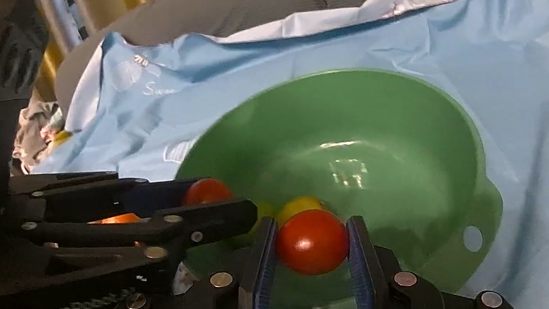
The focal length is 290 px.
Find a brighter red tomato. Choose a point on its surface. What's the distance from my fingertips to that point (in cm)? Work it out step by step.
Where the fingertips would meet: at (314, 230), depth: about 12.9 cm
Brighter red tomato: at (312, 242), depth: about 10.5 cm
Forward = object depth - fingertip depth = 10.5 - 12.9 = -2.4 cm
Right of the fingertips: about -0.1 cm
Down from the fingertips: about -0.2 cm
Total distance = sqrt(forward^2 + right^2 + down^2) = sqrt((-2.4)^2 + (-0.1)^2 + (-0.2)^2) = 2.4 cm
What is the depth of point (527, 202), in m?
0.18
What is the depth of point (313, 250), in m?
0.10
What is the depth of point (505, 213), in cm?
18.7
